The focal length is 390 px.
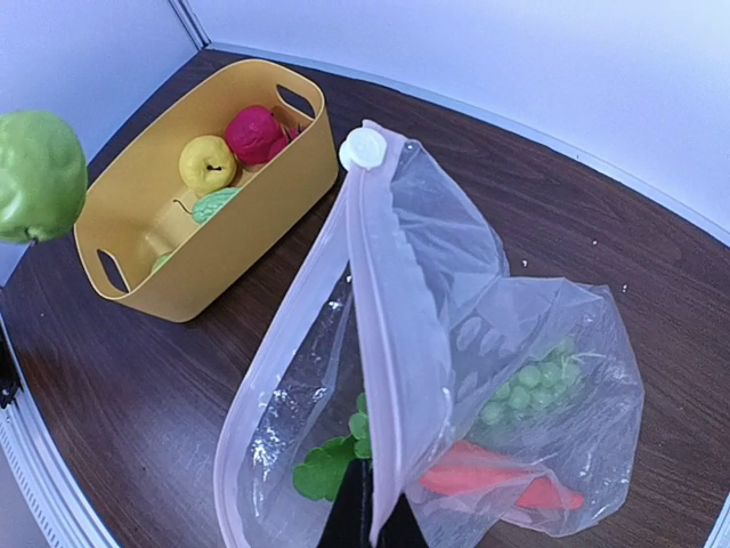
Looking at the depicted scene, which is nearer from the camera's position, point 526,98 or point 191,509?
point 191,509

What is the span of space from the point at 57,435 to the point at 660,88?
2.804 ft

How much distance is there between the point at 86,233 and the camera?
37.6 centimetres

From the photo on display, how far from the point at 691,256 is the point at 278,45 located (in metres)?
0.72

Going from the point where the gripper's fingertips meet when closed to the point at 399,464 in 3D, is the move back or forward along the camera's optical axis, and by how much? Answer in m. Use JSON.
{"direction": "back", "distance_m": 0.017}

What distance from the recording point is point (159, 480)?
0.34 m

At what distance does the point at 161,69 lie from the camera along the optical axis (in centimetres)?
68.6

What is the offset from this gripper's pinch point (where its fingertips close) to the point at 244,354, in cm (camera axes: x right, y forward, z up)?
(-13.5, 29.7, -3.3)

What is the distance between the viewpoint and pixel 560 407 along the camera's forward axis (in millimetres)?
272

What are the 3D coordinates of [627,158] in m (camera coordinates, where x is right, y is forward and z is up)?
(0.313, 0.385, 0.138)

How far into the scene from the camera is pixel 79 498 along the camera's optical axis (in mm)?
345

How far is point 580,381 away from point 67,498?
24.56 inches

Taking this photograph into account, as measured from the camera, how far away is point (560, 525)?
251mm

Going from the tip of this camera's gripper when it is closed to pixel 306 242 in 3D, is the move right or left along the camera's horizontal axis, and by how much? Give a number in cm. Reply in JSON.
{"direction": "left", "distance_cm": 7.4}

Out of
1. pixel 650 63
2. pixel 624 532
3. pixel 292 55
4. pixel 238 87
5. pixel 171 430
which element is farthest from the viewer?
pixel 292 55

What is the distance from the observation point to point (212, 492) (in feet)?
1.09

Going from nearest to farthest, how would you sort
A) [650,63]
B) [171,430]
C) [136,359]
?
1. [650,63]
2. [171,430]
3. [136,359]

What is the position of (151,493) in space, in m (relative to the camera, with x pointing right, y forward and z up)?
(-0.248, 0.339, -0.251)

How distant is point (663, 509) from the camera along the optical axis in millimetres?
244

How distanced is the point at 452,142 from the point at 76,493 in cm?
67.4

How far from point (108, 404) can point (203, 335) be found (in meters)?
0.17

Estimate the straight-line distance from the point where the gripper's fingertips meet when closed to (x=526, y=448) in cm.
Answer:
21.8

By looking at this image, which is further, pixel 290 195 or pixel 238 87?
pixel 238 87

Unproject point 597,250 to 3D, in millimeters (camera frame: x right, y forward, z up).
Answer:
(241, 364, 22)

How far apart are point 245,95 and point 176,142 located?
11.1cm

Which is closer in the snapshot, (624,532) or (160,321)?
(624,532)

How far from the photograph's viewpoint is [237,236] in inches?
14.37
